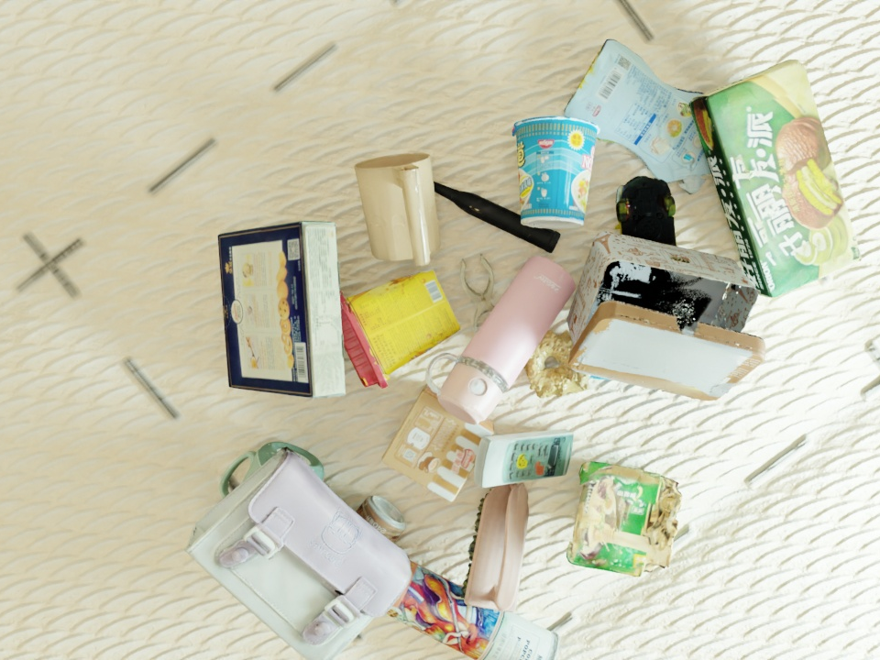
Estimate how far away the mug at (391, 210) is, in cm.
91.7
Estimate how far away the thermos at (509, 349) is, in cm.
93.1
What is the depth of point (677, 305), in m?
0.822
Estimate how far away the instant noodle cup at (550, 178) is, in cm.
93.2
